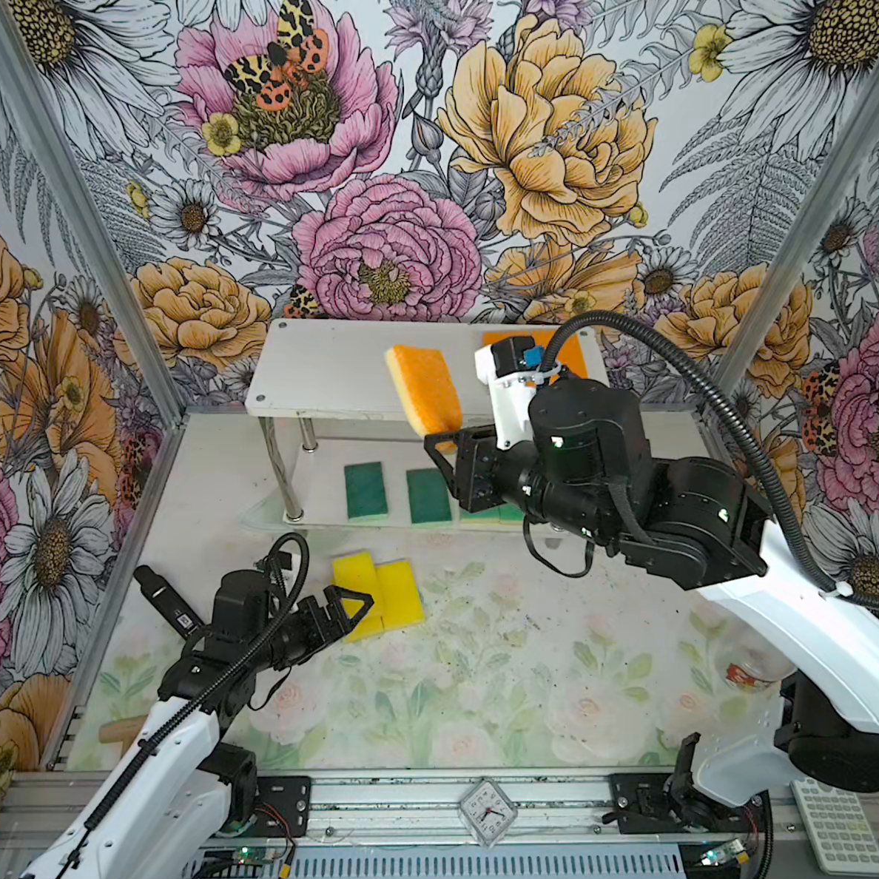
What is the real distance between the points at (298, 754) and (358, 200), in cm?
86.9
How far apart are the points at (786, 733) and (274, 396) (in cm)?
67.6
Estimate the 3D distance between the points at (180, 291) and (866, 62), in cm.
114.6
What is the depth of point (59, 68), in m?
0.795
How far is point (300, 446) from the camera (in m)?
1.083
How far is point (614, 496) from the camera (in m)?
0.404
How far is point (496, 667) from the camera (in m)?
0.878
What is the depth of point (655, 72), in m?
0.810
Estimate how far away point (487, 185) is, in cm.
92.7
